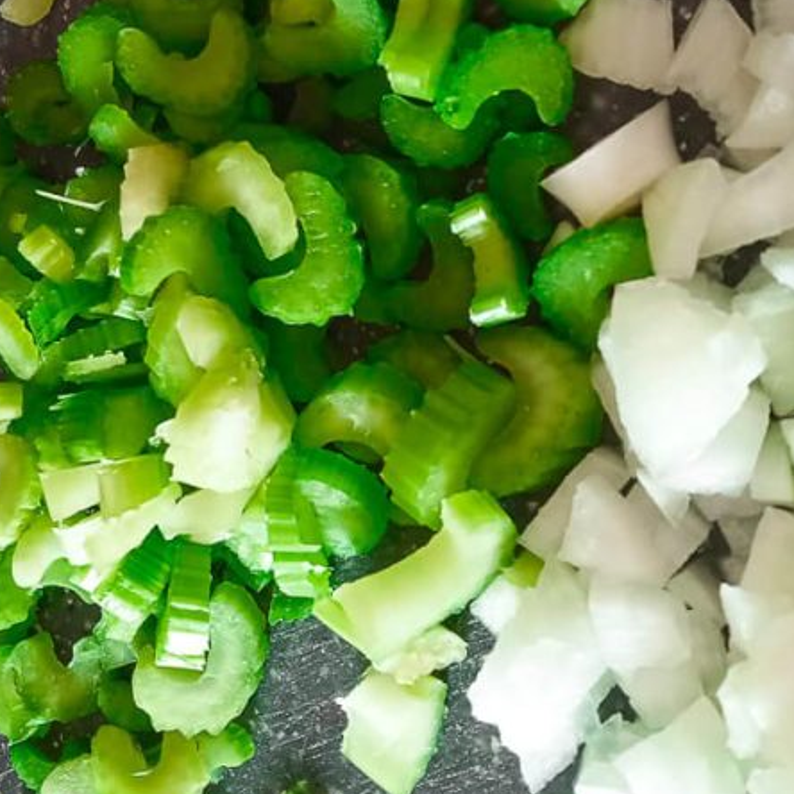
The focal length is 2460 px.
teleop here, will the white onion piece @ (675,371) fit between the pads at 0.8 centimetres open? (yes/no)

No.

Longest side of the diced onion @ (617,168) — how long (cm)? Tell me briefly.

Roughly 1.8 centimetres.

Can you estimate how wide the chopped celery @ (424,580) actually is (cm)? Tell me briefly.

Just about 1.0 centimetres.

